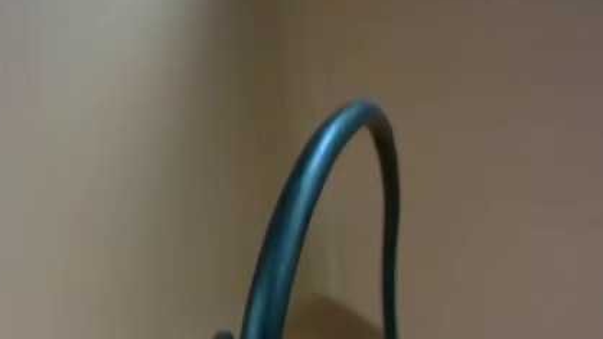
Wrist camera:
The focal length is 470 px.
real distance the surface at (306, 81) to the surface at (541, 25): 0.325m
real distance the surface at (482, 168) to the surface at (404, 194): 0.127m
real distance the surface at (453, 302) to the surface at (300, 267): 0.254m
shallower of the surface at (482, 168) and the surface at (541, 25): the surface at (541, 25)
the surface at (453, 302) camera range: 0.663m
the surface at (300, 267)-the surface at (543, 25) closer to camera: the surface at (543, 25)
